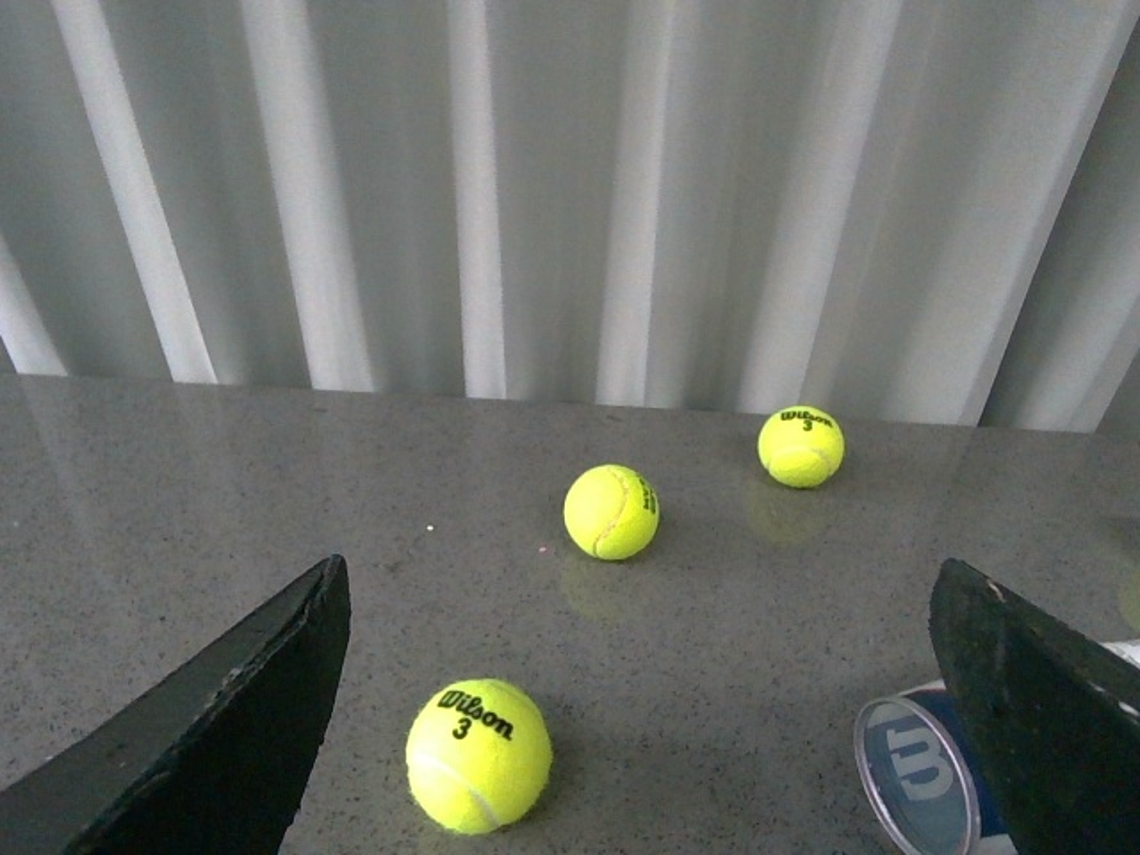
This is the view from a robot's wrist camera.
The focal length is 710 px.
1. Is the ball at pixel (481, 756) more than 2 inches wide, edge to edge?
Yep.
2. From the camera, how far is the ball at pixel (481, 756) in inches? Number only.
12.1
